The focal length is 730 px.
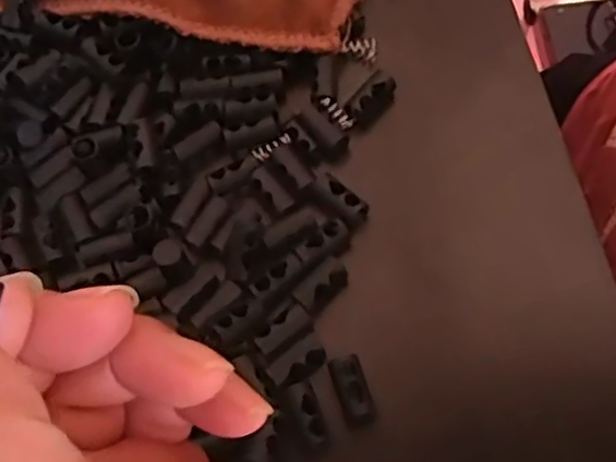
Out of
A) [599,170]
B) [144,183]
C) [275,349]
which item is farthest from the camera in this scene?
[599,170]

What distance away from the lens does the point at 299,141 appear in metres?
0.247

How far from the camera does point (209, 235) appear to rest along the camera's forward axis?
23.3 centimetres

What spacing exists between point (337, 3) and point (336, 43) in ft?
0.050

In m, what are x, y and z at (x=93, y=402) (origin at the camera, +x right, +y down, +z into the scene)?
(-0.046, 0.037, 0.157)

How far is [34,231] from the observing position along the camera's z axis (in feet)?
0.783

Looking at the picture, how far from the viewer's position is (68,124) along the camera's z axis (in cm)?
25.7

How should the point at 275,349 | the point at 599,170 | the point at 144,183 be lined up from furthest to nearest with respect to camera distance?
the point at 599,170 > the point at 144,183 > the point at 275,349

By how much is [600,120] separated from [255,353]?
25.5 centimetres

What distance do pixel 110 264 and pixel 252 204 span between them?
4.9 cm

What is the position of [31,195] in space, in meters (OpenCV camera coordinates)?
(-0.094, -0.012, 0.246)

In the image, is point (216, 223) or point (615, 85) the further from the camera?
point (615, 85)

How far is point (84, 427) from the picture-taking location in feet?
0.517

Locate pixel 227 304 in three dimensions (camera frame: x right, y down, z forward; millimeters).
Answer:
(-25, 22, 223)

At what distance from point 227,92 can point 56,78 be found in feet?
0.201

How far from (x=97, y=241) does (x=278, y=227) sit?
0.194 ft

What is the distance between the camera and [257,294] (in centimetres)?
22.5

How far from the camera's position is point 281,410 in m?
0.210

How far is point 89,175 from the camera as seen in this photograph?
24.7 centimetres

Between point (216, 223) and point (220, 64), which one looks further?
point (220, 64)

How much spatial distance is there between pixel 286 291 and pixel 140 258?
0.048 m

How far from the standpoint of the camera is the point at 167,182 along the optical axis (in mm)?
243

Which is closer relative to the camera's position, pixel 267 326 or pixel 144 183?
pixel 267 326
